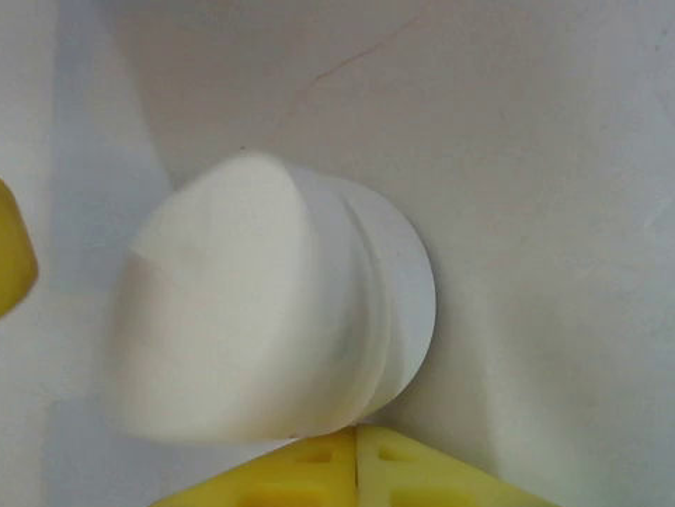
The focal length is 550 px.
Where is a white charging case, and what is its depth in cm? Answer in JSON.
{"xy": [261, 302], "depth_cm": 6.9}
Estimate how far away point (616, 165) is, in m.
0.066
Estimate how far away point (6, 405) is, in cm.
25.5
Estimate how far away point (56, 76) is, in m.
0.193
